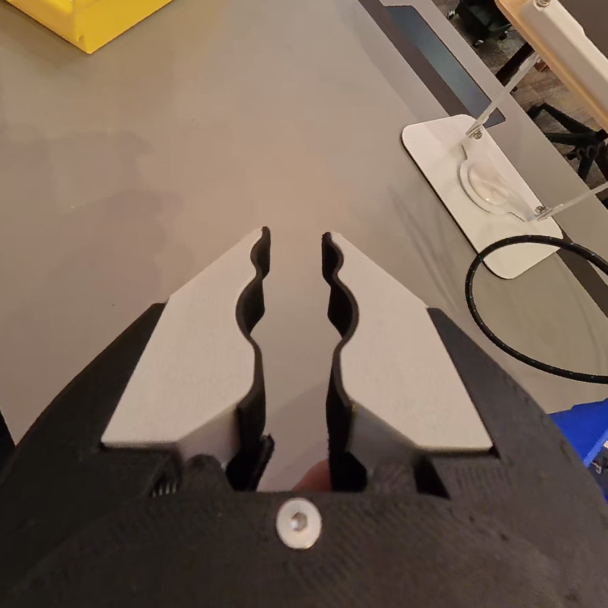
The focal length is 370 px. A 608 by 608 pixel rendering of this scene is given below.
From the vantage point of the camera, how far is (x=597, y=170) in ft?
6.630

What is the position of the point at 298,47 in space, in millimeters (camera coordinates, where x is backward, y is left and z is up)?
(-436, 7, 326)

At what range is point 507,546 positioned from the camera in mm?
51

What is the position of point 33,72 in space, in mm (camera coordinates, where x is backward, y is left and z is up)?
(-297, 234, 202)

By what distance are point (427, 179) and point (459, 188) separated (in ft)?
0.153

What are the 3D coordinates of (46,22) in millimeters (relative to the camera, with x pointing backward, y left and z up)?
(-297, 226, 249)

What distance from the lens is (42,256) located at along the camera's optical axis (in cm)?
25.7

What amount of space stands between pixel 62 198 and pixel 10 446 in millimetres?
180

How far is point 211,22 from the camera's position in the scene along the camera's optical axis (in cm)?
39.5

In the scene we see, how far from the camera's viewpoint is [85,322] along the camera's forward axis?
255 millimetres

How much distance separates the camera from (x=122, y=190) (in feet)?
0.963

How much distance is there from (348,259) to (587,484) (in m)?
0.074

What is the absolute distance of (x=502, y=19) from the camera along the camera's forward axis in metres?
2.046

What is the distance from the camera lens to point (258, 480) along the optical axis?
0.264 meters

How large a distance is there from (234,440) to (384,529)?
3.3 centimetres

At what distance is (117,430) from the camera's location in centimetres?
6.7
